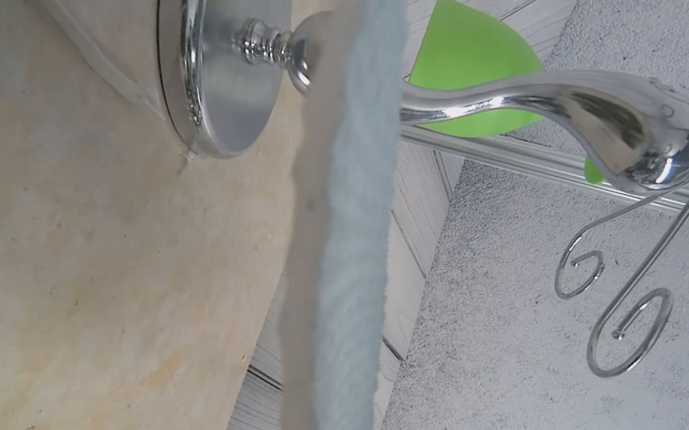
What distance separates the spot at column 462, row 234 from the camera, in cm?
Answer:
approx. 75.2cm
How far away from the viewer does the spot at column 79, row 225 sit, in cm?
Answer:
approx. 21.8cm
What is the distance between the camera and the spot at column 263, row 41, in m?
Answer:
approx. 0.295m
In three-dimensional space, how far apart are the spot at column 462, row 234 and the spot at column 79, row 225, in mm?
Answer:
approx. 628mm
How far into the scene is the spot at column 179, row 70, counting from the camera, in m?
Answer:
approx. 0.245m
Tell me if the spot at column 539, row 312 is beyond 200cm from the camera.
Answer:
no
